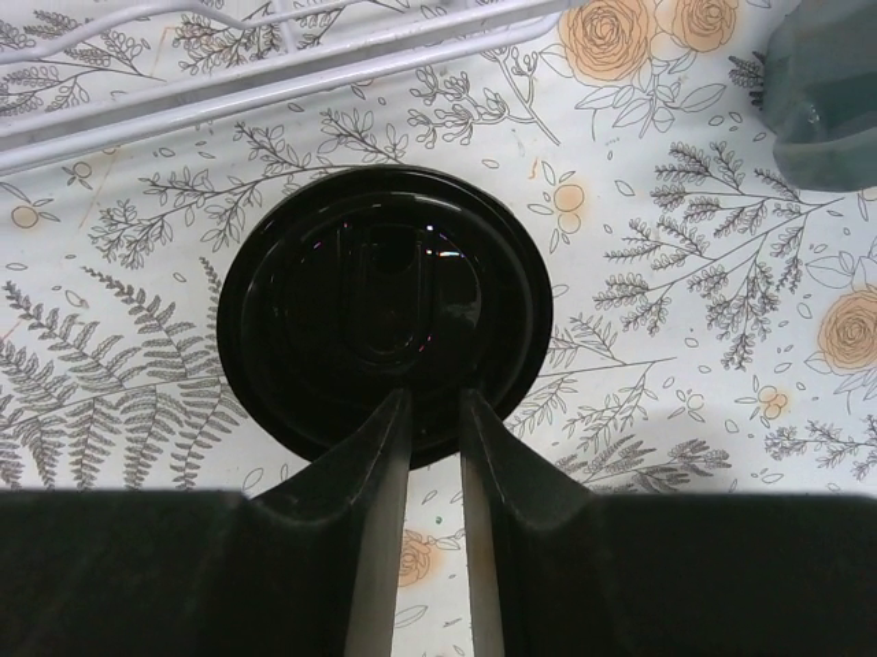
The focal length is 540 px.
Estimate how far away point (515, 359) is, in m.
0.154
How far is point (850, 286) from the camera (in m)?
0.247
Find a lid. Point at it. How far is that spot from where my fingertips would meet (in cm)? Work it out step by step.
Where the fingertips would meet: pixel (434, 403), depth ≈ 14.9 cm
Lid: pixel (388, 279), depth ≈ 14.7 cm
Forward = object depth - fingertip depth = 14.7 - 14.9 = -0.2 cm
Right of the fingertips ≈ -1.2 cm
Down from the fingertips ≈ -3.4 cm
Distance = √(forward² + right² + down²) = √((-0.2)² + (-1.2)² + (-3.4)²) = 3.6 cm
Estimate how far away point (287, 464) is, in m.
0.230
